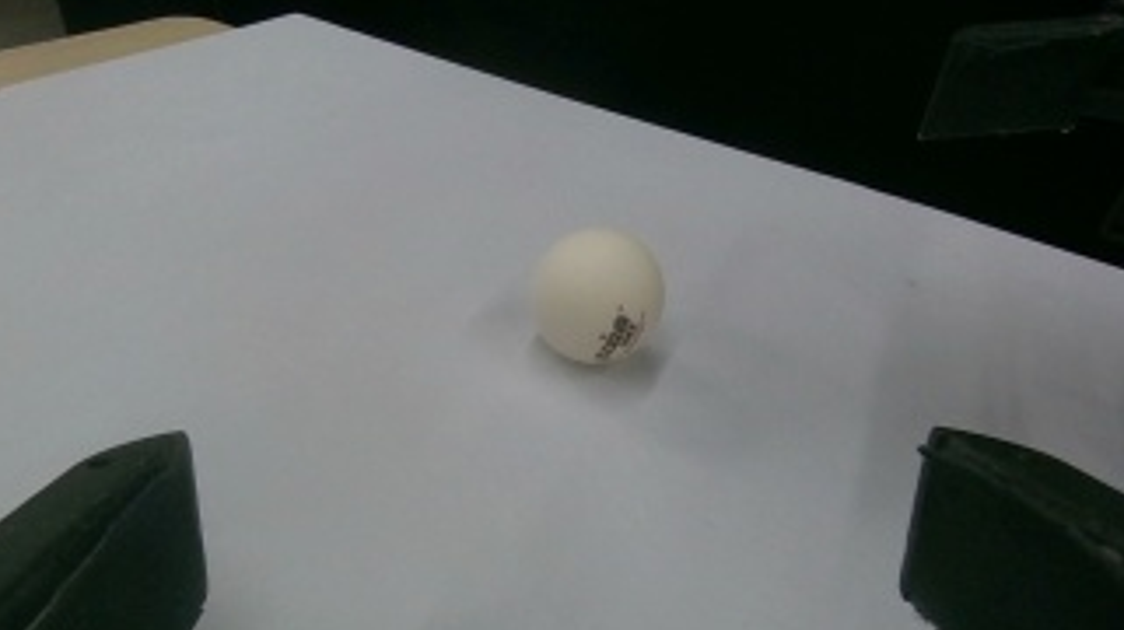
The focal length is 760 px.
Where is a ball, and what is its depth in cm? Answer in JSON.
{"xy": [597, 295], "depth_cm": 20.8}
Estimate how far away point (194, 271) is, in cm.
24.8
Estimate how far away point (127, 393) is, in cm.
20.2
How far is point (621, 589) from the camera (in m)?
0.17
